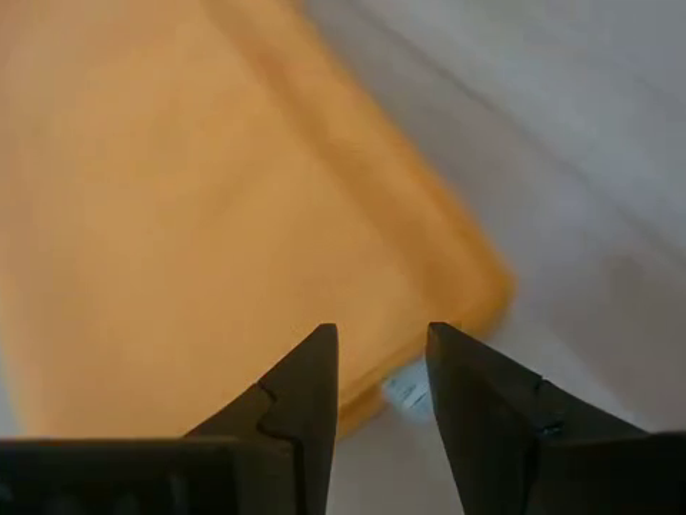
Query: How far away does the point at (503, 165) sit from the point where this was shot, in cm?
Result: Approx. 13.2 cm
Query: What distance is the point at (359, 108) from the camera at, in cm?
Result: Approx. 14.5 cm
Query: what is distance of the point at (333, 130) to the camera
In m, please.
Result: Approx. 0.146 m
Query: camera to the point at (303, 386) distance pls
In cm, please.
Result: Approx. 7.2 cm
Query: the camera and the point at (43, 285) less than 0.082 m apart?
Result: No
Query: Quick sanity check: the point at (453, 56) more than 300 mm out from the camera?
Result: No
